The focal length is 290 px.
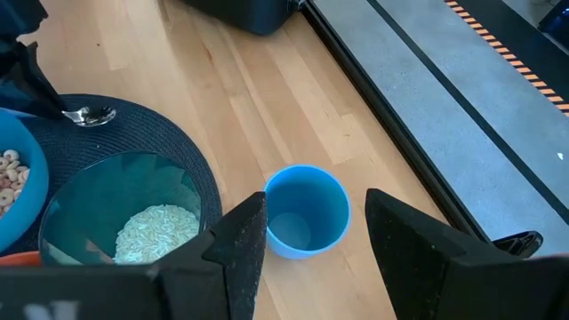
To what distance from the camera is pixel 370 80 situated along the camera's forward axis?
0.441 m

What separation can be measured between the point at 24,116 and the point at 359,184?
0.419 meters

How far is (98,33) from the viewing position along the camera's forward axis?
445 millimetres

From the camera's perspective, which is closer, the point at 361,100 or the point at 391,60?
the point at 361,100

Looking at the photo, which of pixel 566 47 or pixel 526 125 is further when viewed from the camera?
pixel 566 47

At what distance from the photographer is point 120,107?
0.385 m

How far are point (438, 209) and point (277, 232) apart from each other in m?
0.213

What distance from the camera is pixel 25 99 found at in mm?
302

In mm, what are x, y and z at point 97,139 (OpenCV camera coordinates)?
(-233, -25, 359)

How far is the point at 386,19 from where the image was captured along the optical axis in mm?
1972

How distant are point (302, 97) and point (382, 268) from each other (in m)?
0.366

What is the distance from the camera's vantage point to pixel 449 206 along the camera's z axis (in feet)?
1.185

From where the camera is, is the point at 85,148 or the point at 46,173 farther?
the point at 85,148

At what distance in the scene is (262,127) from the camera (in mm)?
400

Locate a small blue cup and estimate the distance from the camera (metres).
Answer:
(305, 217), 0.336 metres

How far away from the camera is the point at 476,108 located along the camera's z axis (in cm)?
165.3

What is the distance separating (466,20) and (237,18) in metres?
2.271

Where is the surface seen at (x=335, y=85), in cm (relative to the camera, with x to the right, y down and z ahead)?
(8.2, -11.5, 45.2)
